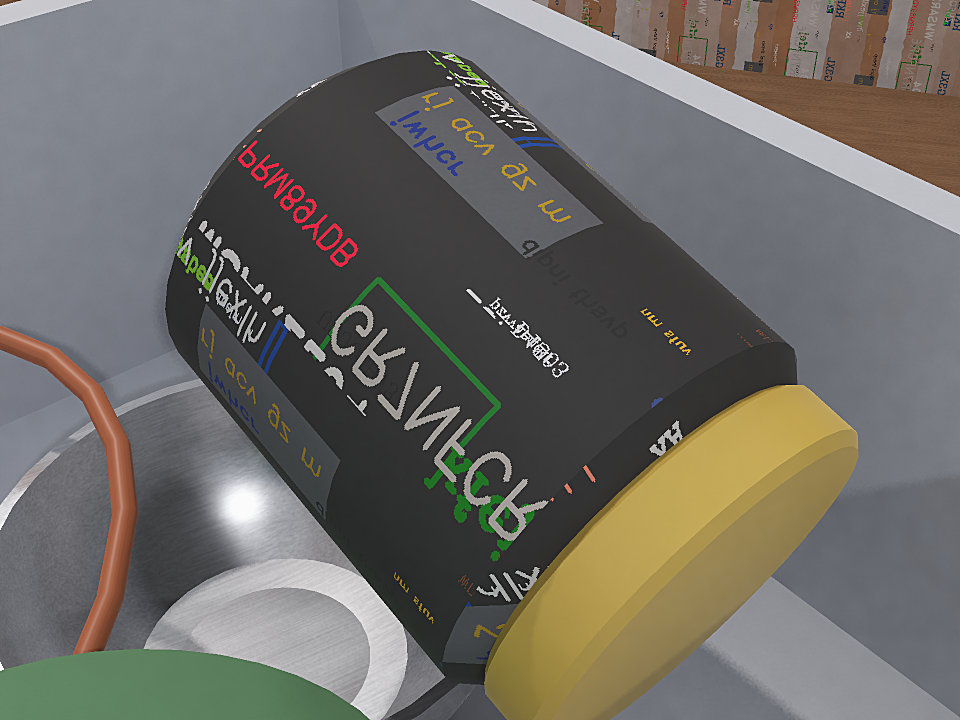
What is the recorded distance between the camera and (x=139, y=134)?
0.36 meters

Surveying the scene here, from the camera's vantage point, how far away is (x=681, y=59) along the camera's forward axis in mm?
2402

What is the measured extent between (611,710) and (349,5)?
22.9 centimetres

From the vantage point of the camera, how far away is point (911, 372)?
262 mm

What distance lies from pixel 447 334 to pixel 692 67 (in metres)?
2.29

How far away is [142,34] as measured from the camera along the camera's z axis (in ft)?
1.12

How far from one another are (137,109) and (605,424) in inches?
8.42

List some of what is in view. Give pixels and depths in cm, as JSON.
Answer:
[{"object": "jar", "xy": [498, 385], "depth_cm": 19.6}]

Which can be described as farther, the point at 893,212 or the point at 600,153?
the point at 600,153

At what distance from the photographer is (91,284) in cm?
37.1

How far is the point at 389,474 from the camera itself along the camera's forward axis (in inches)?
8.04

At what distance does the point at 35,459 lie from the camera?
36.3cm

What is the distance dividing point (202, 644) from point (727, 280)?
6.01 inches

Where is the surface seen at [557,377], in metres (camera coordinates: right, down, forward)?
(0.012, 0.003, 0.195)

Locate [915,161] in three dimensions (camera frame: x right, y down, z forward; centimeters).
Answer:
(72.6, -33.1, 210.8)

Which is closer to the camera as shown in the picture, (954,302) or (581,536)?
(581,536)

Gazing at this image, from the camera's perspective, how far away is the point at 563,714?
0.20m

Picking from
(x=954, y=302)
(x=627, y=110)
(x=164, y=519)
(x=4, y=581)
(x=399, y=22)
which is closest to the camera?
(x=954, y=302)
